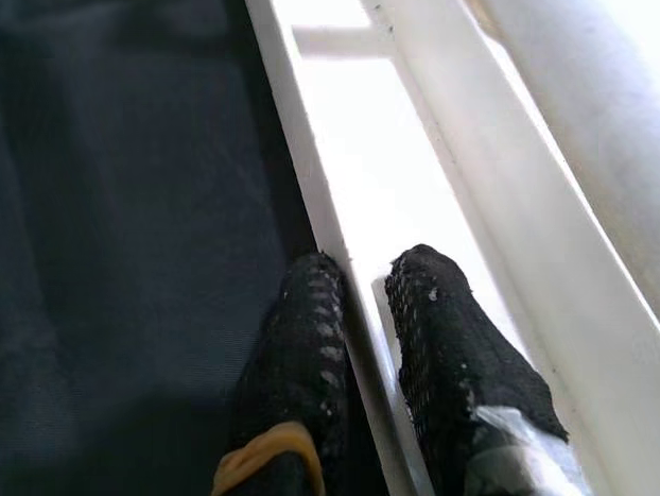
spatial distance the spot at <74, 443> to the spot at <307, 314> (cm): 6.8
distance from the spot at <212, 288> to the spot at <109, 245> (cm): 3.0
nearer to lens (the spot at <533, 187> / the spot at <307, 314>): spot at <307, 314>
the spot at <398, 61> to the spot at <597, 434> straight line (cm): 14.3
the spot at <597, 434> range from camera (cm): 12.0
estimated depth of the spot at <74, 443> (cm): 9.7
